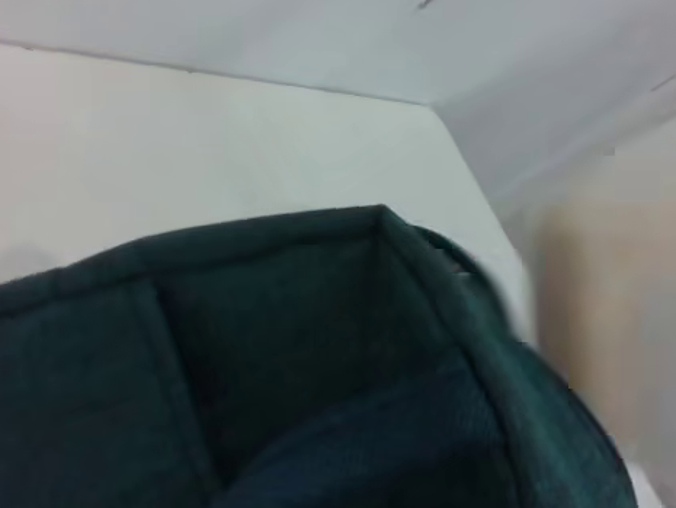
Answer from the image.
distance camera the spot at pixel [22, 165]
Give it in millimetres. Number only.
433
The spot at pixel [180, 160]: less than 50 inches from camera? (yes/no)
yes
